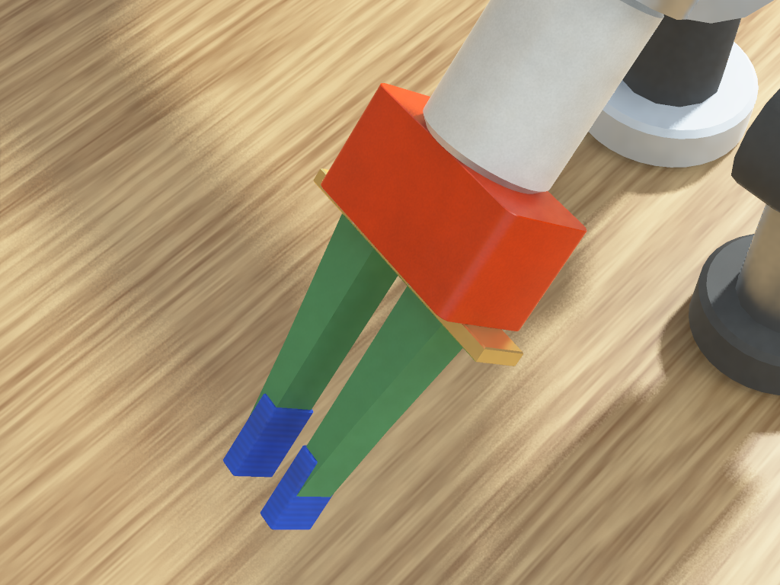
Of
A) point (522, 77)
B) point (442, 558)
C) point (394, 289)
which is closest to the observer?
point (522, 77)

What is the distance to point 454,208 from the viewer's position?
19.16 inches

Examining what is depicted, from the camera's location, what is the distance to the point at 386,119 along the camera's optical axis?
1.676 feet

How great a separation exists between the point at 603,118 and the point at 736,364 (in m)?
0.201

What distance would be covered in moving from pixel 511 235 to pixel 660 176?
1.892 feet

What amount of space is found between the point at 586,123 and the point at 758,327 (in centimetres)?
45.9

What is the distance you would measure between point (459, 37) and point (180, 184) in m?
0.238

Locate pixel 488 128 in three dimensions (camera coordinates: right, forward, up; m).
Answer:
(0.030, 0.481, 0.050)

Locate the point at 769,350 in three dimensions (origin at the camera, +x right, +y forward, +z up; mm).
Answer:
(220, 904, -34)

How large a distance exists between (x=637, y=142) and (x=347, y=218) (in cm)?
52.4

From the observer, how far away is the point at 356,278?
1.737 ft

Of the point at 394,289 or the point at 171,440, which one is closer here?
the point at 171,440

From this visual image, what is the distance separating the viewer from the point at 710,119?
102.0 centimetres

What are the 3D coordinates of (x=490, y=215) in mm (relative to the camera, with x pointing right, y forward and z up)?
(31, 476, 24)

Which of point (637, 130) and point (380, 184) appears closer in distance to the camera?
point (380, 184)

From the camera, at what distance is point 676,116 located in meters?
1.020

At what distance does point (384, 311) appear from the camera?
0.947m

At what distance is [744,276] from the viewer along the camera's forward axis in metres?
0.915

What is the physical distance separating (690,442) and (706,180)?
0.210 m

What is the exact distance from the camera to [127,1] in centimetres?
110.4

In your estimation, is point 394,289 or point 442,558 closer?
point 442,558

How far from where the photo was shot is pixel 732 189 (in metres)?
1.030

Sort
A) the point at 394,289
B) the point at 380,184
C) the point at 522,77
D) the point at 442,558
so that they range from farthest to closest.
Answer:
the point at 394,289, the point at 442,558, the point at 380,184, the point at 522,77
